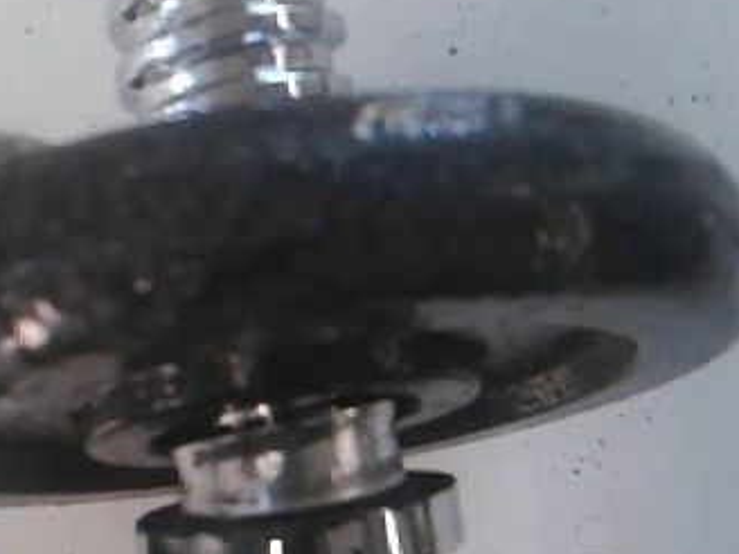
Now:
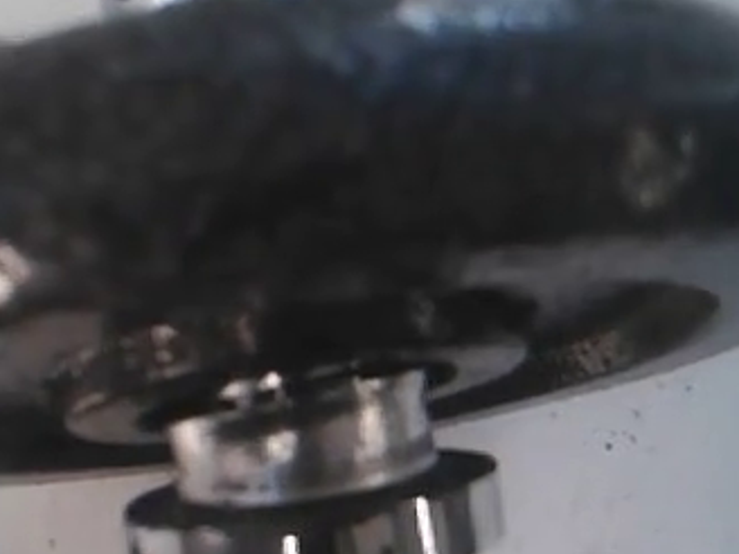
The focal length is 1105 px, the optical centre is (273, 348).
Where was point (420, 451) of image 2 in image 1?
[389, 470]
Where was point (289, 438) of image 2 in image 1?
[275, 458]
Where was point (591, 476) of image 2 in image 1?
[560, 498]
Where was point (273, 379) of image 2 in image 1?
[263, 408]
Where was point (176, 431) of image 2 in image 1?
[180, 454]
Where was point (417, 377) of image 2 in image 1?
[387, 407]
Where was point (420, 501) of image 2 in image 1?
[385, 510]
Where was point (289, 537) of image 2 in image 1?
[274, 540]
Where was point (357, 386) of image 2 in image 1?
[334, 414]
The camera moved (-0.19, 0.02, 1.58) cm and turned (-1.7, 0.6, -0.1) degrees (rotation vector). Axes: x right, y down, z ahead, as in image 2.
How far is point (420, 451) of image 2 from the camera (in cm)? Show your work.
In image 1: (389, 470)
Lens distortion: small
Without the rotation = (389, 470) rotated by (1.7, -0.6, 0.1) degrees = (377, 437)
Disparity in x = 377 - 420 = -43 px
Pixels from centre = 377 - 273 = 104 px
Depth = (focal length * move right - pixels from centre * move ahead) / disparity = (1105 * (-0.19) - 104 * 1.58) / (-43) = (-209.95 - 164.32) / (-43) = -374.27 / (-43) = 8.7 cm
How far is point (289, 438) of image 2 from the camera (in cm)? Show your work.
In image 1: (275, 458)
Lens distortion: small
Without the rotation = (275, 458) rotated by (1.7, -0.6, 0.1) degrees = (263, 425)
Disparity in x = 263 - 289 = -26 px
Pixels from centre = 263 - 273 = -10 px
Depth = (focal length * move right - pixels from centre * move ahead) / disparity = (1105 * (-0.19) - (-10) * 1.58) / (-26) = (-209.95 - (-15.8)) / (-26) = -194.15 / (-26) = 7.5 cm
